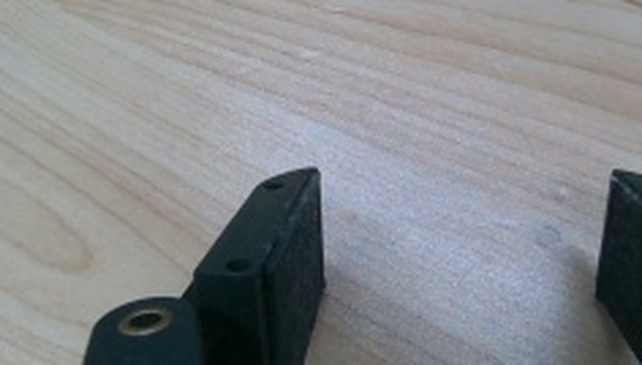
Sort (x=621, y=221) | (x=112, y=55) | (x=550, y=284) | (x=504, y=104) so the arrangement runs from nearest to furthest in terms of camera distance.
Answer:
(x=621, y=221)
(x=550, y=284)
(x=504, y=104)
(x=112, y=55)

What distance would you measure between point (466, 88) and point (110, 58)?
0.081 metres

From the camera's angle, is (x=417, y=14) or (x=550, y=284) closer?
(x=550, y=284)

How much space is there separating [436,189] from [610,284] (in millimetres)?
37

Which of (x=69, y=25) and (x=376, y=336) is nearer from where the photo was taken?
(x=376, y=336)

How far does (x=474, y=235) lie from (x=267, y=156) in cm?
4.5

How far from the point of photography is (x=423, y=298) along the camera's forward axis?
0.340ft

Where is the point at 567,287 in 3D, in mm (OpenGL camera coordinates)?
(44, -19, -100)

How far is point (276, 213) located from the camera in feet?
0.261

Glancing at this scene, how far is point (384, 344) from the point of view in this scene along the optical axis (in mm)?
100

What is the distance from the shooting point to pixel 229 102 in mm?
133

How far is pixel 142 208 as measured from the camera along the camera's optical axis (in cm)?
12.1

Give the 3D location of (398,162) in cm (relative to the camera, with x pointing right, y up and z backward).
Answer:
(1.6, 0.4, -11.9)

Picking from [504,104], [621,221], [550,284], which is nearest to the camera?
[621,221]

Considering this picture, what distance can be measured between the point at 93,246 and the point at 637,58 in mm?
120

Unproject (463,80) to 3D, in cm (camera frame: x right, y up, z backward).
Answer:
(3.2, 2.2, -12.8)

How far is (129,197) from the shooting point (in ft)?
0.405

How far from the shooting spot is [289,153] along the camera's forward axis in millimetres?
124

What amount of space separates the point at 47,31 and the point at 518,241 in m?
0.119

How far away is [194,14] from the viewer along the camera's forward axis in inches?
5.83

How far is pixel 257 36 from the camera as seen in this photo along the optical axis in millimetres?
142

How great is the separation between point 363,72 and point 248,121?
0.027 m

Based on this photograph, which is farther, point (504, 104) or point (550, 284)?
point (504, 104)
